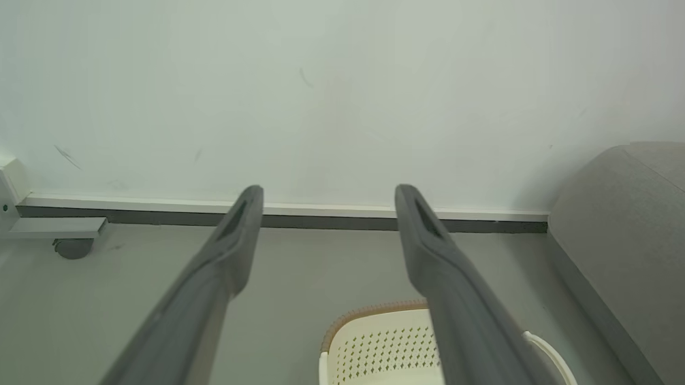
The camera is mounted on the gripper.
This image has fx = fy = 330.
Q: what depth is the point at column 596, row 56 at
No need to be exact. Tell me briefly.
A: Somewhere near 0.63 metres.
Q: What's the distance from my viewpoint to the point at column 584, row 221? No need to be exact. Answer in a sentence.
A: The point at column 584, row 221 sits about 0.64 metres away.
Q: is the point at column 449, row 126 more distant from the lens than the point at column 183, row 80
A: yes
